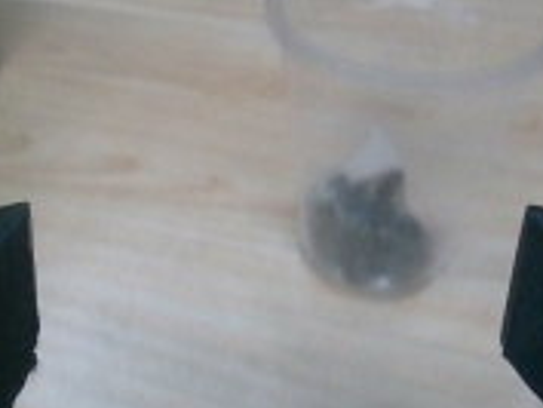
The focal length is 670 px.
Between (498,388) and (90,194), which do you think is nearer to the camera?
(498,388)

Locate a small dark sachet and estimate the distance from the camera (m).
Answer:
(363,225), 0.190 m

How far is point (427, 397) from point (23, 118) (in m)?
0.196

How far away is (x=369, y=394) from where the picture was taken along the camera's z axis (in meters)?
0.194

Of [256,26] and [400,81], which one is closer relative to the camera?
[400,81]

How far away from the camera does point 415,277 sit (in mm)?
213

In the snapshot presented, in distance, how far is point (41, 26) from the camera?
326 mm

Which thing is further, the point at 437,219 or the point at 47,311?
the point at 47,311

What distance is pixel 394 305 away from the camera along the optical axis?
0.214 meters

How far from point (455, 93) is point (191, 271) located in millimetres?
110

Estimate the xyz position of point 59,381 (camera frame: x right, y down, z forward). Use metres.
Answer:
(-0.064, 0.054, 0.196)

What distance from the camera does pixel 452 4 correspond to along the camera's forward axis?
19.1 centimetres

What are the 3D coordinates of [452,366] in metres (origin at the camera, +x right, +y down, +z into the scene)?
(0.052, 0.048, 0.200)

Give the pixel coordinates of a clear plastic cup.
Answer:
(412,81)

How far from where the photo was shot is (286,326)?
0.209 metres

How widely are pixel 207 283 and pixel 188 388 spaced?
0.124 ft

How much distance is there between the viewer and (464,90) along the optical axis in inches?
5.85

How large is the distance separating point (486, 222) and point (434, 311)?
1.68 inches

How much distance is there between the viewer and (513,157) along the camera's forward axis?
0.258 meters
